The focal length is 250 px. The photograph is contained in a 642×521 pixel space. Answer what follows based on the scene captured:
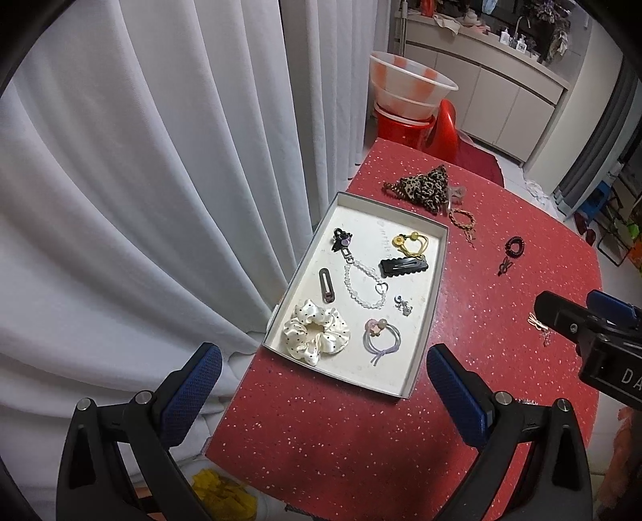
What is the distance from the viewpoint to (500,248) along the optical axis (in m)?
0.407

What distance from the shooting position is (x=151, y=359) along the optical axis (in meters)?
0.379

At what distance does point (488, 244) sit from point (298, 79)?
1.911ft

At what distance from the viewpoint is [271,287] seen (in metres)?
0.743

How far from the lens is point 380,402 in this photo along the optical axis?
31.0cm

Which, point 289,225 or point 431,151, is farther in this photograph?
point 431,151

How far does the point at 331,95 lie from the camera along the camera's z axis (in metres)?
0.579

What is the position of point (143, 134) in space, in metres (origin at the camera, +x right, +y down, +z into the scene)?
(-0.206, -0.161, 0.196)

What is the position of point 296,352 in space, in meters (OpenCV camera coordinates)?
(-0.034, 0.104, 0.317)

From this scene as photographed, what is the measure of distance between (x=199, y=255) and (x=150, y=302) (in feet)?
0.424

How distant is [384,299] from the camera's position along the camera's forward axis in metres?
0.370

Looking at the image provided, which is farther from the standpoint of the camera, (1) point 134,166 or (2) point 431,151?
(2) point 431,151

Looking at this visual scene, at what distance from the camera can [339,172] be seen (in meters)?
0.985

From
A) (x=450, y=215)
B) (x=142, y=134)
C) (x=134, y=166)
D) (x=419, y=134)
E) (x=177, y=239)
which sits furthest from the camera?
(x=419, y=134)

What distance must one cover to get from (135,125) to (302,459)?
47.3cm

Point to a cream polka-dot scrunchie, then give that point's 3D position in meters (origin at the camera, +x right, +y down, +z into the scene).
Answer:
(314, 336), at (-0.011, 0.086, 0.338)

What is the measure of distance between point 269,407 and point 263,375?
0.049 metres

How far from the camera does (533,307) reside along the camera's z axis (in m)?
0.349
